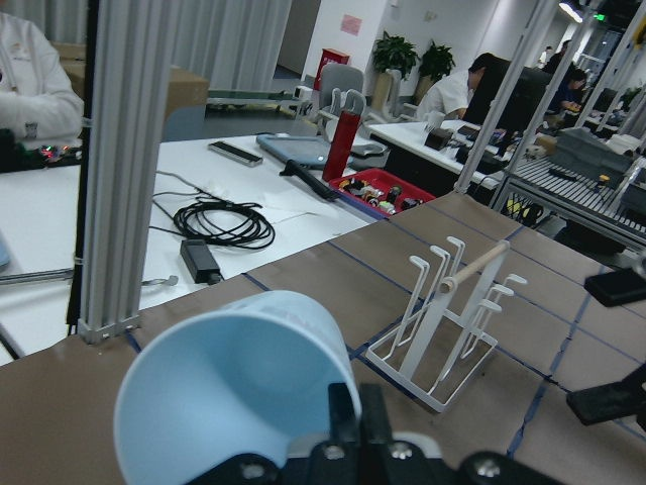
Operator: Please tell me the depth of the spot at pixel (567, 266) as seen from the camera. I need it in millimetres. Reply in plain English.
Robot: The z-distance from the camera to the spot at pixel (567, 266) is 1329 millimetres.
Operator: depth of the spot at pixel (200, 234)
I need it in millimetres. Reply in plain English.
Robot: The z-distance from the camera to the spot at pixel (200, 234) is 1027 millimetres.
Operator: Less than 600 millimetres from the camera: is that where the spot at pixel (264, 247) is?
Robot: no
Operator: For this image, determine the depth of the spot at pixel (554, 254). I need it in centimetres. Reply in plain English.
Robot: In camera coordinates, the spot at pixel (554, 254) has a depth of 139.4 centimetres.
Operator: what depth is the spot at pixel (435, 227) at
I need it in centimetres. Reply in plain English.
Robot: The spot at pixel (435, 227) sits 132.2 centimetres from the camera.
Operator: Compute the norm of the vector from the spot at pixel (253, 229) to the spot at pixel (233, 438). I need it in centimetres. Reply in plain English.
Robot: The direct distance between the spot at pixel (253, 229) and the spot at pixel (233, 438) works out to 95.5 centimetres.
